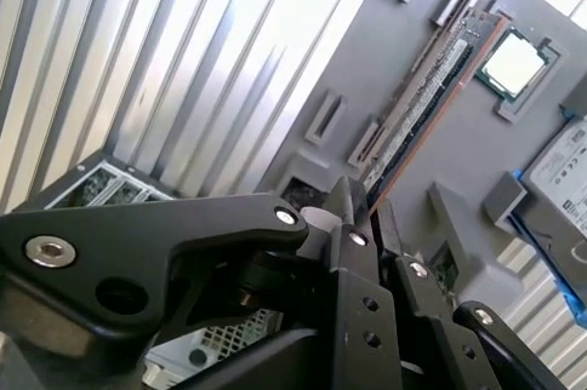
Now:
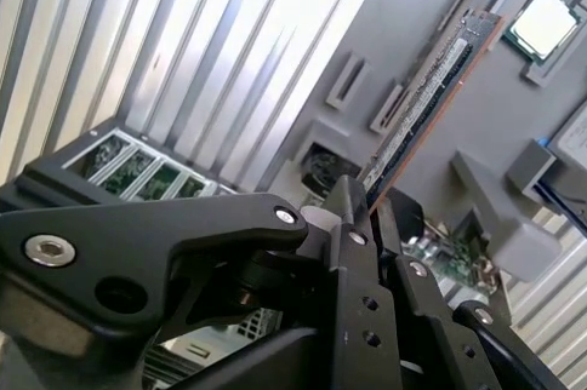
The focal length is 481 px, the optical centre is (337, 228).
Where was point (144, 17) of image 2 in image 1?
[130, 57]
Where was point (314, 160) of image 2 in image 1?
[293, 194]
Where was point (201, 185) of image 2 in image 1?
hidden
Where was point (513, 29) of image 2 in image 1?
[484, 69]
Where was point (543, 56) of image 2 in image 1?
[514, 94]
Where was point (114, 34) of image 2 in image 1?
[101, 72]
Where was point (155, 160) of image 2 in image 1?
[142, 192]
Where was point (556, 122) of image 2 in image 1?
[528, 155]
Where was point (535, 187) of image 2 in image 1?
[508, 218]
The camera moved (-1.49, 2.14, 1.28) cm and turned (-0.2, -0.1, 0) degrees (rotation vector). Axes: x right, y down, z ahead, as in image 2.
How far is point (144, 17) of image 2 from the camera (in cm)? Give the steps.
In image 1: (130, 57)
Lens distortion: small
Corrected for the turn = (130, 57) rotated by (0.2, 0.1, 0) degrees = (131, 55)
Parallax in y = 55 − 17 = 38 px
Pixels from centre = 55 − 228 = -173 px
Depth = (focal length × move down − pixels from centre × move ahead) ÷ parallax = (481 × 2.14 − (-173) × 1.28) ÷ 38 = (1029.34 − (-221.44)) ÷ 38 = 1250.78 ÷ 38 = 32.9 cm
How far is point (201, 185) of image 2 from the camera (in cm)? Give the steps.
In image 1: hidden, so can't triangulate
Estimated depth ≈ 36.1 cm
